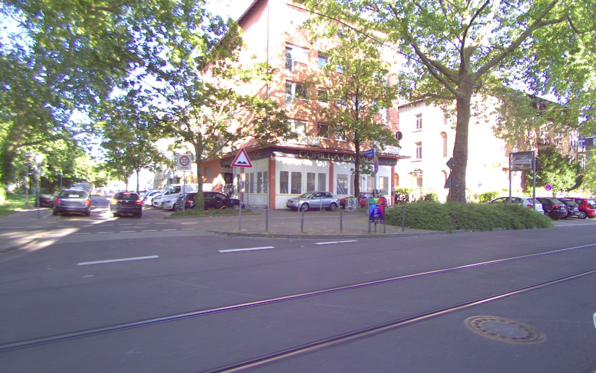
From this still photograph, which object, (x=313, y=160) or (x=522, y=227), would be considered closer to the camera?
(x=522, y=227)

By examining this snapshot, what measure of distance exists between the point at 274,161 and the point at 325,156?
4648mm

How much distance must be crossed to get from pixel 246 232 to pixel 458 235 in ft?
24.6

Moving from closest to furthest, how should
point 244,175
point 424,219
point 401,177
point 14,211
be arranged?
point 424,219 < point 14,211 < point 244,175 < point 401,177

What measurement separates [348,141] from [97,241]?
21.8 metres

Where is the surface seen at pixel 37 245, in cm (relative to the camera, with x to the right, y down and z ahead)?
(-694, 151, 854)

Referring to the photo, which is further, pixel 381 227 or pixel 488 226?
pixel 488 226

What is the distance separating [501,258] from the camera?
7.36 m

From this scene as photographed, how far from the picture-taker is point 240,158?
12324mm

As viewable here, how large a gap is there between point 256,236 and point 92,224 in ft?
23.2

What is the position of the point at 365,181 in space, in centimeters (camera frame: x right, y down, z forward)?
(616, -46, 2935)

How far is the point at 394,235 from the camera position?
1126cm

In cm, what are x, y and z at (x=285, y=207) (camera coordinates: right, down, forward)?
(-94, 149, 2371)

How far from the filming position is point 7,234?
971 centimetres

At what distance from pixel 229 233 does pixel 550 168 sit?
43.8 meters

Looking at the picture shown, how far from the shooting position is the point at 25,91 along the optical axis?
1806 cm

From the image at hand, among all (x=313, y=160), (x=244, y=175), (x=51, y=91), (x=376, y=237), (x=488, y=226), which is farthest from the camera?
(x=244, y=175)

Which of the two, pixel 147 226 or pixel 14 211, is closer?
pixel 147 226

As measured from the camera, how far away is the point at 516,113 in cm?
2074

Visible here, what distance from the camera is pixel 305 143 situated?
2575 cm

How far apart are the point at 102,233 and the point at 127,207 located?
26.2 ft

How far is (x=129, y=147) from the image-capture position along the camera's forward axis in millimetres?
40878

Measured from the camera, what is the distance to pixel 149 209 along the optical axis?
2324 centimetres
